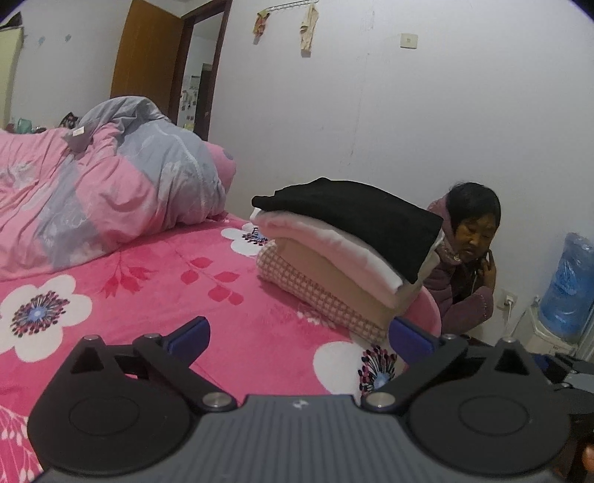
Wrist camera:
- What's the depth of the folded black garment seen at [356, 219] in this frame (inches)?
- Roughly 14.3 in from the viewpoint.
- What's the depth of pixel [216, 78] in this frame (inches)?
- Roughly 69.5 in from the viewpoint.
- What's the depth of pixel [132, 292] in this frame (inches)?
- Roughly 17.5 in from the viewpoint.
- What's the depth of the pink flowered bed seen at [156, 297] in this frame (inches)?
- Roughly 17.5 in from the viewpoint.
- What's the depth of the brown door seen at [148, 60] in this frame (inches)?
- Roughly 67.2 in from the viewpoint.
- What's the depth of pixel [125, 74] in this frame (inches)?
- Roughly 61.7 in from the viewpoint.
